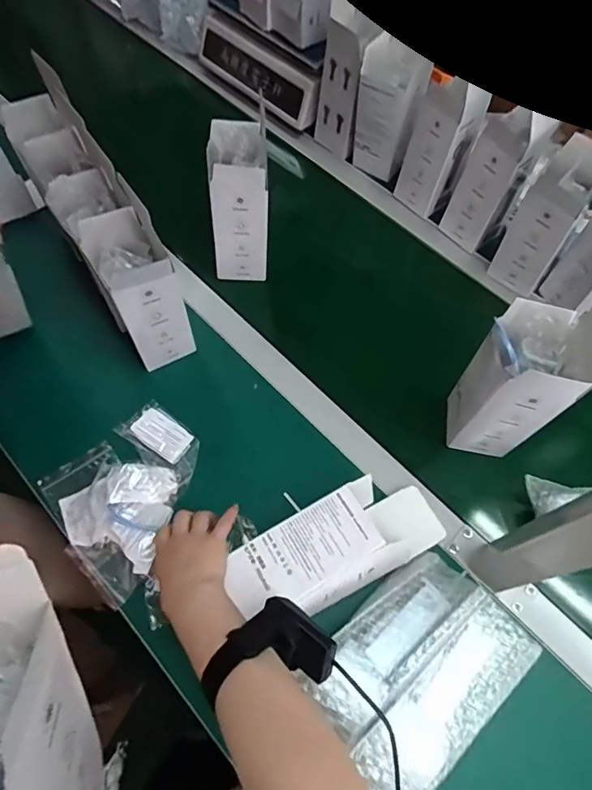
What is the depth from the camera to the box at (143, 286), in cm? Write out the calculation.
Opposite edges: (103, 213), (175, 362)
Actual size parallel to the image plane ~ 19.6 cm
Apparent size = sqrt((175 - 103)**2 + (362 - 213)**2) = 165 px
Focal length ~ 490 px
Depth = focal length * actual size / apparent size = 490 * 19.6 / 165 = 58.2 cm
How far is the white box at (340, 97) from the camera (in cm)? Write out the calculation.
Opposite edges: (345, 27), (331, 153)
Actual size parallel to the image plane ~ 20.1 cm
Apparent size = sqrt((345 - 331)**2 + (153 - 27)**2) = 127 px
Depth = focal length * actual size / apparent size = 490 * 20.1 / 127 = 77.6 cm
